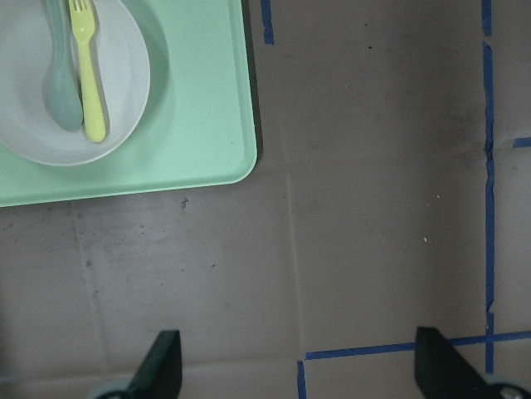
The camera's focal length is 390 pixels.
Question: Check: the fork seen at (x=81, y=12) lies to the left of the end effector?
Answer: yes

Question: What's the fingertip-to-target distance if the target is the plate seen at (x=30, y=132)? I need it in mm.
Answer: Around 412 millimetres, I'd say.

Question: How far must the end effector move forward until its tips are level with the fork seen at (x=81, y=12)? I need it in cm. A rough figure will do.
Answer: 27 centimetres from the fingertips.

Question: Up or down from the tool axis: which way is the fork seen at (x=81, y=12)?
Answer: For pointing at the fork seen at (x=81, y=12), the required vertical shift in the gripper's own frame is up.

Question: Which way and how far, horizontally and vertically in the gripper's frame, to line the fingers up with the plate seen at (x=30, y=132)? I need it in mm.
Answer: It's 280 millimetres to the left and 102 millimetres up in the gripper's frame.

